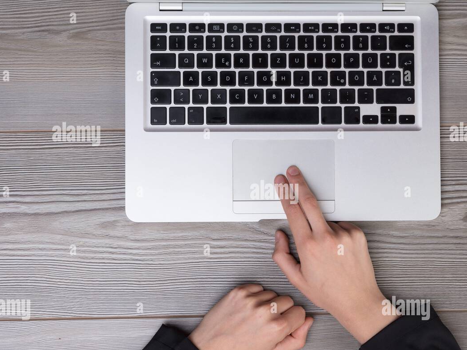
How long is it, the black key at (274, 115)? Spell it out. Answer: nine centimetres
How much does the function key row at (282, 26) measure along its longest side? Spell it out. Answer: twenty-seven centimetres
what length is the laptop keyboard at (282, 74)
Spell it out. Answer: twenty-seven centimetres
